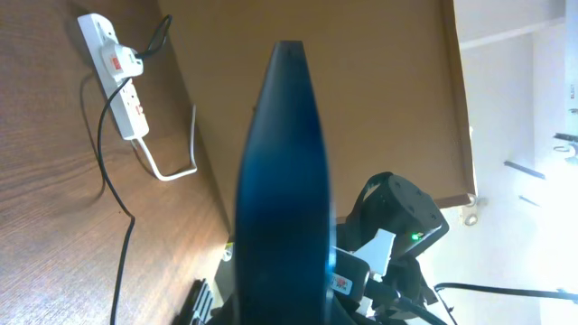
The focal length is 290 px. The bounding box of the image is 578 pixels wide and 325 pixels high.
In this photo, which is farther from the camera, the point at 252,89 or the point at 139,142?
the point at 252,89

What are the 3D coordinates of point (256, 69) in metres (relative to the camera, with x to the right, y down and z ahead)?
(-0.096, -0.275, 0.860)

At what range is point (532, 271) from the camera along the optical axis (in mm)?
2665

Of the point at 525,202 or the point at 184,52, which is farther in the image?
the point at 525,202

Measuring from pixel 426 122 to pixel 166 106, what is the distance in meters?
0.693

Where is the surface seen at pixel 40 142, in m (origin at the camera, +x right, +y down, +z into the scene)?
(-0.295, -0.025, 0.343)

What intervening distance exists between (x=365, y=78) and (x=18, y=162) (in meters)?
0.750

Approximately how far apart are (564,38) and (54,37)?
3027mm

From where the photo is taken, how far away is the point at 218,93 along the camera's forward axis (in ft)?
2.917

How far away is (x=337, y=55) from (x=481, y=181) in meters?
2.444

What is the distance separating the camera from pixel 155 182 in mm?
577

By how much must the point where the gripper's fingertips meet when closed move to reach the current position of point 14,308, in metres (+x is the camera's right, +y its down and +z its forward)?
(-0.258, 0.103, 0.180)

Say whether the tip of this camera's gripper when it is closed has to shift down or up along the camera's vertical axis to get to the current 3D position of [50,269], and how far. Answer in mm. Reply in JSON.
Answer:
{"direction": "down", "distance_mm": 82}

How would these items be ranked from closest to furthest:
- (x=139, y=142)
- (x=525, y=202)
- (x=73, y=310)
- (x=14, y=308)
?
(x=14, y=308) → (x=73, y=310) → (x=139, y=142) → (x=525, y=202)

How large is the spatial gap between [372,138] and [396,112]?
96 mm

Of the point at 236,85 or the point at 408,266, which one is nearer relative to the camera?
the point at 408,266

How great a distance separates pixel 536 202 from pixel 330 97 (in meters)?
2.757

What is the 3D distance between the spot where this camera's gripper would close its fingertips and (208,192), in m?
0.799

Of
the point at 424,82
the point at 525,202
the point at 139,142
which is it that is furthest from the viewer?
the point at 525,202

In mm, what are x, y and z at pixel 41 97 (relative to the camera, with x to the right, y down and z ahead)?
(-307, -82, 358)

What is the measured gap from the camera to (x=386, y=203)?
0.768ft

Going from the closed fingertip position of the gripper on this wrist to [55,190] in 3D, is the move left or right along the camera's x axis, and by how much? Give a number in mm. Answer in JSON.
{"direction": "left", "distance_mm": 278}

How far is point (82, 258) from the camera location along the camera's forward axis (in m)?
0.362

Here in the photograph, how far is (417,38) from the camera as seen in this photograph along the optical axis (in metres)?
0.782

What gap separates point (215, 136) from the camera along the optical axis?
921mm

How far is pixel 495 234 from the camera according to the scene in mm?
2661

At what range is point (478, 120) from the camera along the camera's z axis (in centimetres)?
251.5
